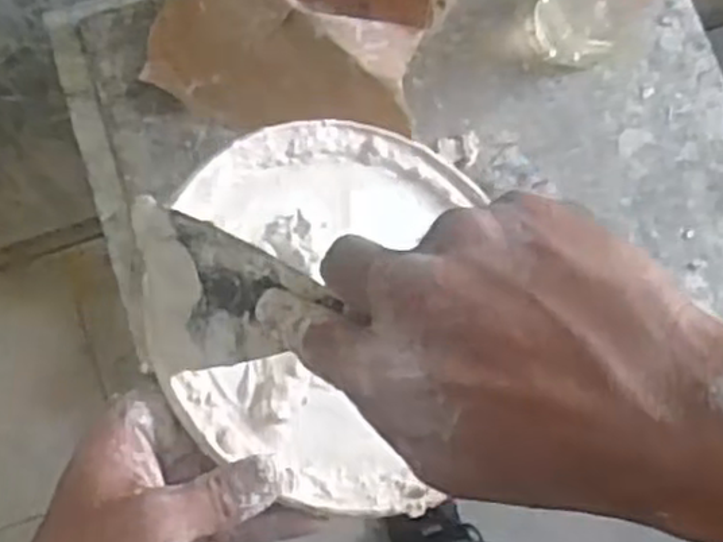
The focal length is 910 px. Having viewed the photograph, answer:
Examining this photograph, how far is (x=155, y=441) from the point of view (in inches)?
14.42

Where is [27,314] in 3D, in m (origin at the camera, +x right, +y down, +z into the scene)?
(-0.524, 0.068, 1.380)

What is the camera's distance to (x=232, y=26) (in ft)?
1.66

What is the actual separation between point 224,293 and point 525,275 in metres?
0.14

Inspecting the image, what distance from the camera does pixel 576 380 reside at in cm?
23.8

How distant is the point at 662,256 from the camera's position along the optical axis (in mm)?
635

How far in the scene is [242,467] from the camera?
1.178 ft

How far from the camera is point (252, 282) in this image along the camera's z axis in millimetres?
329

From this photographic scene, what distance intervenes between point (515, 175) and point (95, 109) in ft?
0.97

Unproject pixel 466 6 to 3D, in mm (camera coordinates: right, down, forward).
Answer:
(72, -188, 650)

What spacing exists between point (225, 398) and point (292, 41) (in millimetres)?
223

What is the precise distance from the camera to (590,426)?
0.785 feet

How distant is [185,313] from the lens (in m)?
0.36

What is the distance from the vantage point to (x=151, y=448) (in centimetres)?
36.3

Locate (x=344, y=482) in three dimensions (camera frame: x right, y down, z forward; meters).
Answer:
(-0.008, 0.088, 0.382)

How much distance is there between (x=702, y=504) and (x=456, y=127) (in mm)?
429

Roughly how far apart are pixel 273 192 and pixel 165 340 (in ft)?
0.30
